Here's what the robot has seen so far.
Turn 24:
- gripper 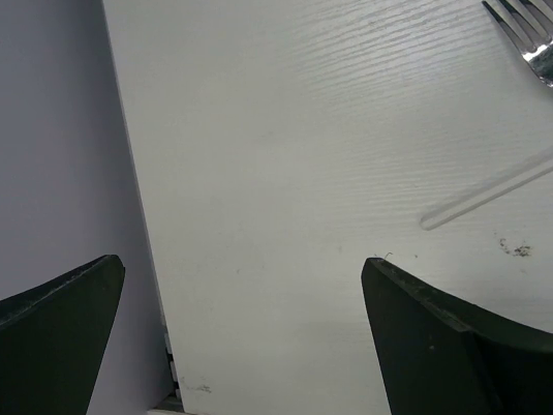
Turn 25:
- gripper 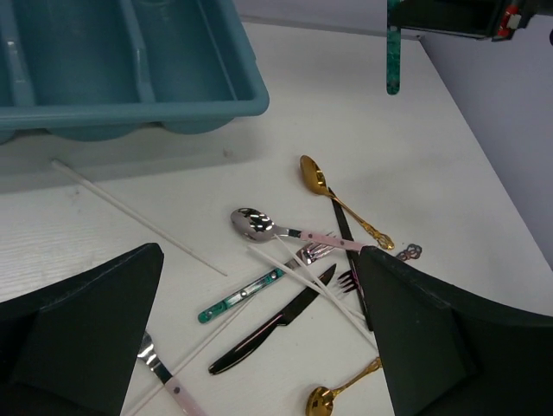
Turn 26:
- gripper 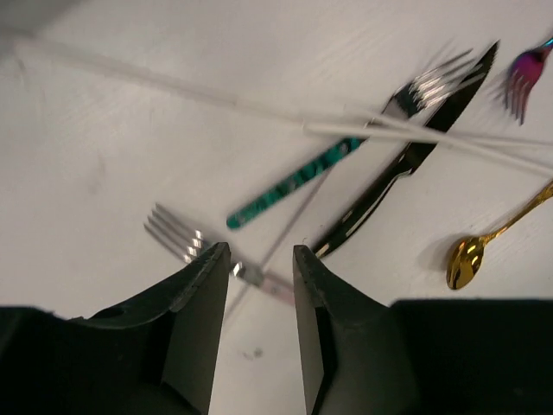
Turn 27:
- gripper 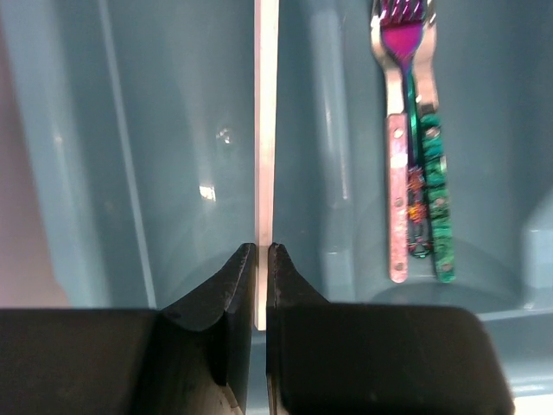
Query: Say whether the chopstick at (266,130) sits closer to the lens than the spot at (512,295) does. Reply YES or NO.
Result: YES.
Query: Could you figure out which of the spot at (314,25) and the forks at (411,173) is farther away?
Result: The forks at (411,173).
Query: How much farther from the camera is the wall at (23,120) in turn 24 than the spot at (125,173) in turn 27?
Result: 12.1 centimeters.
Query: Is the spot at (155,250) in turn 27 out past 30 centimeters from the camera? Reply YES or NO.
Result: NO.
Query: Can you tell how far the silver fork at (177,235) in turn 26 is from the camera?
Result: 25.7 centimeters.
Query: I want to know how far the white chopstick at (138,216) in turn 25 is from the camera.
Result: 38.5 centimeters.
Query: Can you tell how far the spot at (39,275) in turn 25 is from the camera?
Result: 32.6 centimeters.
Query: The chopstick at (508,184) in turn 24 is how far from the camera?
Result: 23.9 centimeters.
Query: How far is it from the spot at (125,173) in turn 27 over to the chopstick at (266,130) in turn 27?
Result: 11.2 centimeters.
